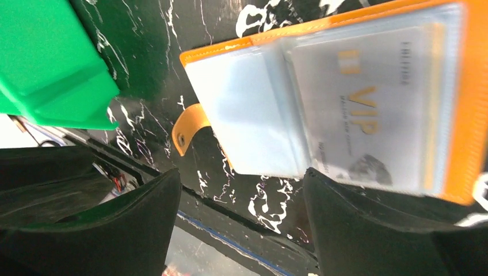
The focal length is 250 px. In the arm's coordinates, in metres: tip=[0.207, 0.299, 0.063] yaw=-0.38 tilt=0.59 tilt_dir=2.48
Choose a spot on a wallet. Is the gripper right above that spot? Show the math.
Wallet: at (344, 94)
Where the gripper would land: (266, 141)
Error right in the picture ~ 0.039 m
Error up in the picture ~ 0.050 m
Picture right, in the arm's axes = (cos(yaw), sin(yaw)) = (cos(-0.38), sin(-0.38)) = (0.929, -0.371)
Picture up, in the arm's axes = (-sin(yaw), cos(yaw)) = (0.371, 0.929)
Move = error right * picture right + error up * picture up = 0.039 * (0.929, -0.371) + 0.050 * (0.371, 0.929) = (0.055, 0.032) m
Target = tip + move = (0.207, 0.299) + (0.055, 0.032) = (0.262, 0.331) m
Length of the move = sqrt(0.055**2 + 0.032**2) = 0.064 m
Lined up (within 0.02 m)? 0.064 >= 0.02, so no
